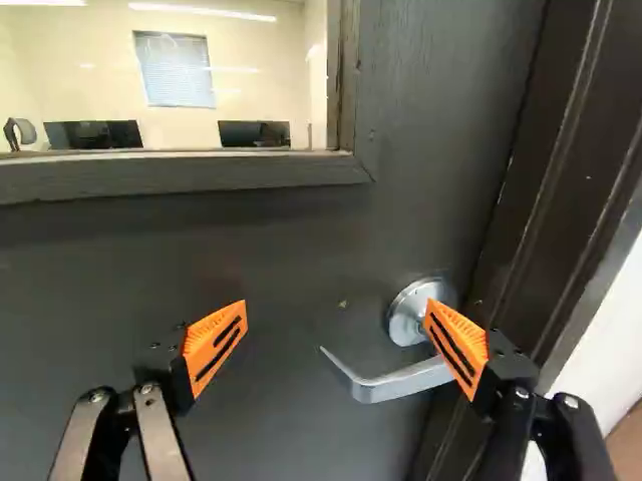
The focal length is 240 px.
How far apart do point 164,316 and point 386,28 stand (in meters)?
0.239

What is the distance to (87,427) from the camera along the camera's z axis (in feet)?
0.285

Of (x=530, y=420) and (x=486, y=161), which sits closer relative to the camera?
(x=530, y=420)

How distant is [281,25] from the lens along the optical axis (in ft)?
0.478

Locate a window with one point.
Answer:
(171, 90)

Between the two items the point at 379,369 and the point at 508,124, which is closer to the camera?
the point at 508,124

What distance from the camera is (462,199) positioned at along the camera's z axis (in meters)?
0.216

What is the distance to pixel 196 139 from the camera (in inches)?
6.05

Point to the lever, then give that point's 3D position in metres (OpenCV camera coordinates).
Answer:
[396, 384], at (0.052, 0.103, 0.183)

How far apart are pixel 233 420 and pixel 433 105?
330 millimetres

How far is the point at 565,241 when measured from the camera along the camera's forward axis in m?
0.186

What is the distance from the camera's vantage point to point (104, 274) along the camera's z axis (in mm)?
149

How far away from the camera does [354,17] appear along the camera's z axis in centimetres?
13.3

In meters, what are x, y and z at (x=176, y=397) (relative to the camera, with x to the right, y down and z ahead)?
(-0.071, 0.069, 0.111)

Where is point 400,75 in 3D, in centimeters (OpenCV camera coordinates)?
(4.7, -11.6, 15.7)

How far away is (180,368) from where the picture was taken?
0.370 ft

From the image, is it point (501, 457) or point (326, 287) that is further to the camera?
point (326, 287)

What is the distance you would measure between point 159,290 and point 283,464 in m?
0.278

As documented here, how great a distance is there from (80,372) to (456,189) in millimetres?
329
